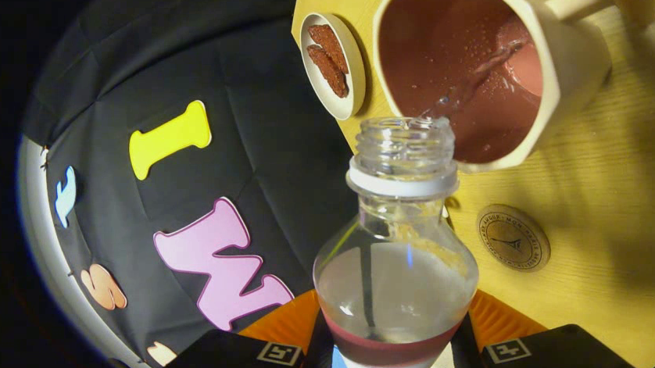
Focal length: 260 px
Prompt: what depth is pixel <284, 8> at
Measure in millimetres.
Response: 677 mm

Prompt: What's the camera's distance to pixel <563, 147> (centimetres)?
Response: 12.4 cm

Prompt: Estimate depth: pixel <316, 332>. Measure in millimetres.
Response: 96 mm

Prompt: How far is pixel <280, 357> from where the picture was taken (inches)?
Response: 2.8 in

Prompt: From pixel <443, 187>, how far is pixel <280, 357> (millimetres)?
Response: 89 mm

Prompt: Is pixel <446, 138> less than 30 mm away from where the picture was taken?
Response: no

